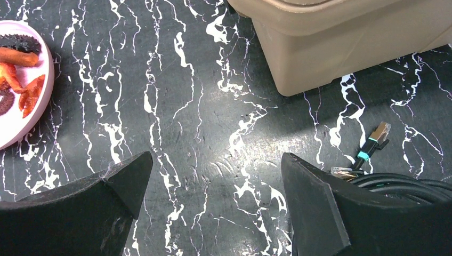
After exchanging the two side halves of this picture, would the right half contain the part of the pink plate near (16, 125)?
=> Yes.
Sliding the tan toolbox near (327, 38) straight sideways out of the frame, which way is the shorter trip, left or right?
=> Right.
